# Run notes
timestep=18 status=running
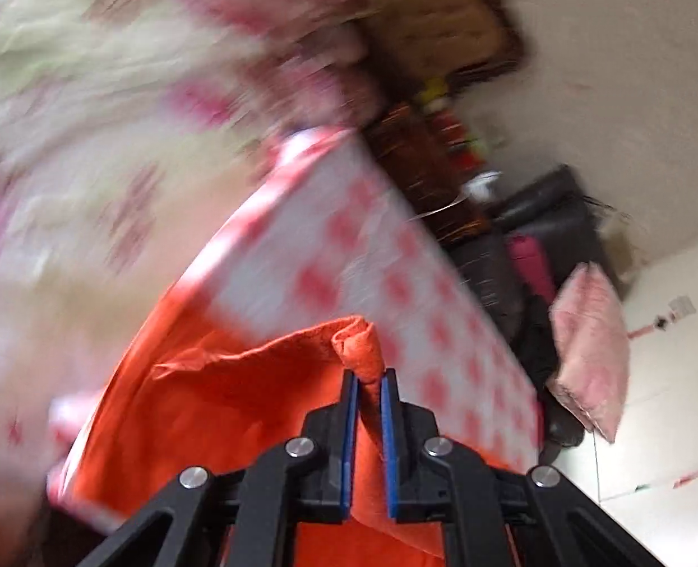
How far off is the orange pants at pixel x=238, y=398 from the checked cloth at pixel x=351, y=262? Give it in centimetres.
The distance is about 24.4 cm.

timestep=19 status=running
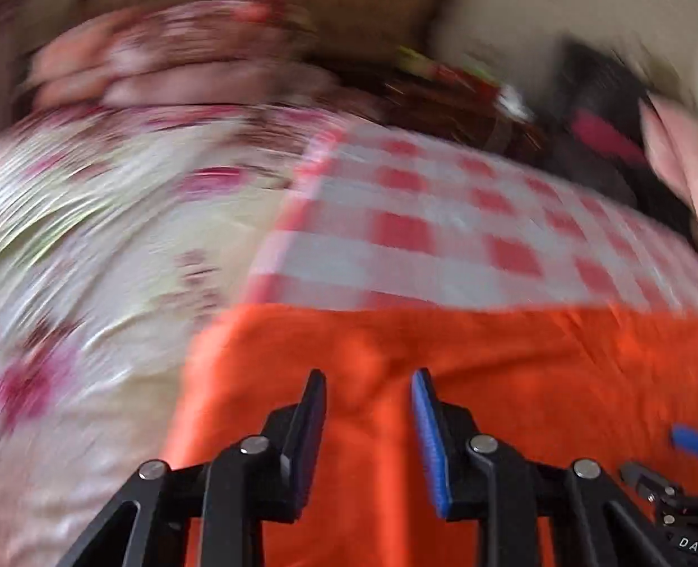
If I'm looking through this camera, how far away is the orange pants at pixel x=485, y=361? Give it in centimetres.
Maybe 20.3 cm.

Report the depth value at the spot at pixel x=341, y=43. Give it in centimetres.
It's roughly 122.1 cm from the lens.

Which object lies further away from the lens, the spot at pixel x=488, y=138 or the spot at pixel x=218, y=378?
The spot at pixel x=488, y=138 is farther.

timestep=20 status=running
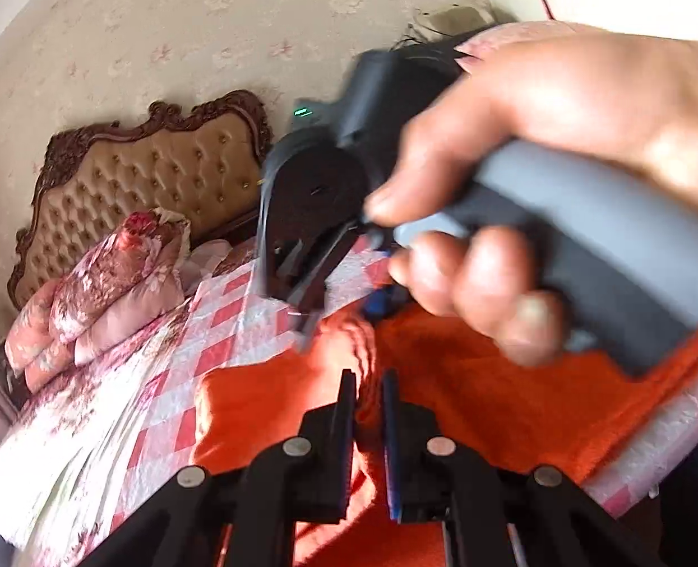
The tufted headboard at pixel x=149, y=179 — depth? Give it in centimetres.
Its depth is about 146.1 cm.

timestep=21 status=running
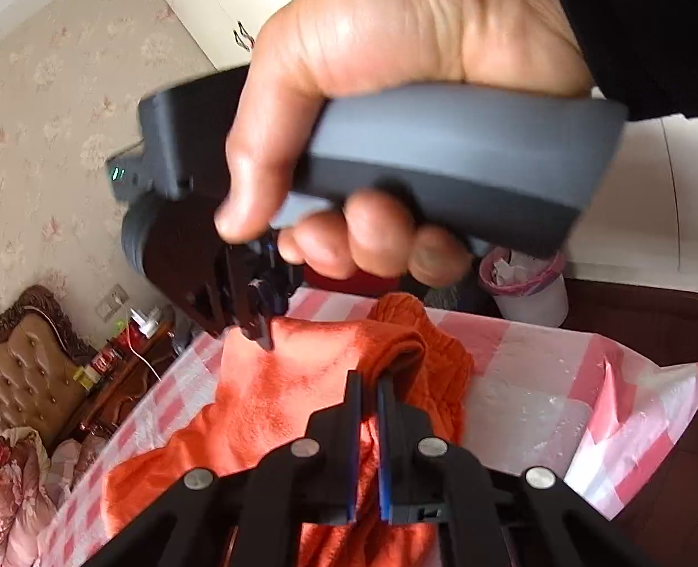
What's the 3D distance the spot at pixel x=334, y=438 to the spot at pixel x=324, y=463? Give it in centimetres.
It's about 1.0 cm.

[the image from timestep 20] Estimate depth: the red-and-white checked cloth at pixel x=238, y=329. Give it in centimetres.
Close to 39.8 cm.

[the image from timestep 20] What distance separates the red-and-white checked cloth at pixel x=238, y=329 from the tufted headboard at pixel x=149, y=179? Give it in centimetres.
Roughly 149.5 cm.

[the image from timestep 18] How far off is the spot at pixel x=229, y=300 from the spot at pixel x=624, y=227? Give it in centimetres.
Estimated: 174.9 cm.

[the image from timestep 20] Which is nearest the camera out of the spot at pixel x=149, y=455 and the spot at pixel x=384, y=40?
Looks like the spot at pixel x=149, y=455.

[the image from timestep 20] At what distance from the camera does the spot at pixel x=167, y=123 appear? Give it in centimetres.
About 137.2 cm from the camera.

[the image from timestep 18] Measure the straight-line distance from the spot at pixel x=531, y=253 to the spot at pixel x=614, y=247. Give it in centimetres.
approx 62.9 cm

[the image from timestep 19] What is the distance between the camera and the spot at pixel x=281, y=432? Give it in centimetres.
I'd estimate 8.5 cm.

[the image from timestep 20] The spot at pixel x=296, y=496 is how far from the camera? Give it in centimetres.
About 6.4 cm from the camera.

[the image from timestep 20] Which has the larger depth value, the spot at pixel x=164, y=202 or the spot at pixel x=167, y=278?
That would be the spot at pixel x=164, y=202.

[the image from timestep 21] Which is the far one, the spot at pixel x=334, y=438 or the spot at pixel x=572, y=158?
The spot at pixel x=334, y=438 is the farther one.

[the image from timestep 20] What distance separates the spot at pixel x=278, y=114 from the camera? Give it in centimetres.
149.1 cm from the camera.

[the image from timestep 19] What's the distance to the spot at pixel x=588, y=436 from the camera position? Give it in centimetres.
Around 16.6 cm.

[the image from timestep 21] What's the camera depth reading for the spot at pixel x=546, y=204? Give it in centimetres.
6.7 cm from the camera.

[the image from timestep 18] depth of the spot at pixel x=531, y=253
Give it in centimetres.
About 114.8 cm.

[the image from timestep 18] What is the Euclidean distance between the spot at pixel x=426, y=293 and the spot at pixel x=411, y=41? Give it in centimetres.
approx 123.1 cm

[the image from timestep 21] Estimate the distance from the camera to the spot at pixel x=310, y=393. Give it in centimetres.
It's roughly 17.5 cm from the lens.

